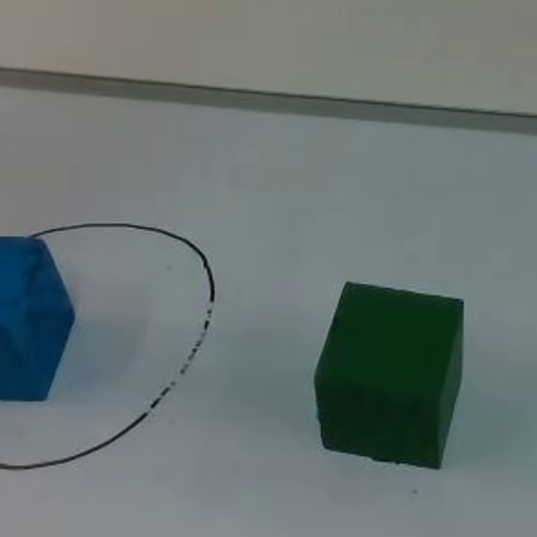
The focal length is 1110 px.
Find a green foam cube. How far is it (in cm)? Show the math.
Position in the image: (389, 374)
Opposite edges: (374, 458), (402, 290)
Apparent size = √((402 - 374)² + (458 - 290)²) = 170 px
Physical size ≈ 6.7 cm
Depth = focal length · physical size / apparent size = 1110 · 6.7 / 170 = 43.7 cm
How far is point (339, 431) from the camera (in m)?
0.432
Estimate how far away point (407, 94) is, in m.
0.603
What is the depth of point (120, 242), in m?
0.527
